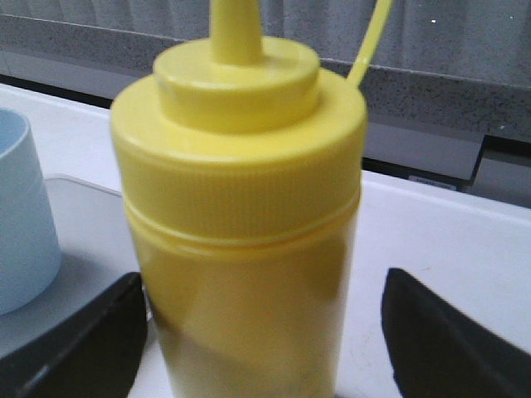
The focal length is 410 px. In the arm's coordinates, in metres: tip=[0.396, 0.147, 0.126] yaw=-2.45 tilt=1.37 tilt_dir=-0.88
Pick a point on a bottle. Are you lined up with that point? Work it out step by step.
Bottle: pixel (241, 191)
Going straight down, the gripper lands at: (273, 301)
Error right in the picture ≈ -0.006 m
Error up in the picture ≈ -0.016 m (measured in the arm's xy plane; from this camera angle, the point appears above the landing spot)
Picture right, in the arm's axes = (cos(yaw), sin(yaw)) = (cos(-2.45), sin(-2.45)) = (-0.770, -0.638)
Picture up, in the arm's axes = (-sin(yaw), cos(yaw)) = (0.638, -0.770)
Move = error right × picture right + error up × picture up = -0.006 × (-0.770, -0.638) + (-0.016) × (0.638, -0.770) = (-0.006, 0.016) m
Target = tip + move = (0.396, 0.147) + (-0.006, 0.016) = (0.390, 0.163) m
Distance to move = √((-0.006)² + 0.016²) = 0.017 m
Lined up (within 0.02 m)? 0.017 < 0.02, so yes
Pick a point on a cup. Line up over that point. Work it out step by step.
Cup: pixel (21, 240)
Going straight down, the gripper lands at: (273, 301)
Error right in the picture ≈ -0.112 m
Error up in the picture ≈ 0.062 m
Picture right, in the arm's axes = (cos(yaw), sin(yaw)) = (cos(-2.45), sin(-2.45)) = (-0.770, -0.638)
Picture up, in the arm's axes = (-sin(yaw), cos(yaw)) = (0.638, -0.770)
Move = error right × picture right + error up × picture up = -0.112 × (-0.770, -0.638) + 0.062 × (0.638, -0.770) = (0.126, 0.024) m
Target = tip + move = (0.396, 0.147) + (0.126, 0.024) = (0.522, 0.171) m
Distance to move = √(0.126² + 0.024²) = 0.128 m
Lined up before moving (within 0.02 m)? 0.128 ≥ 0.02, so no
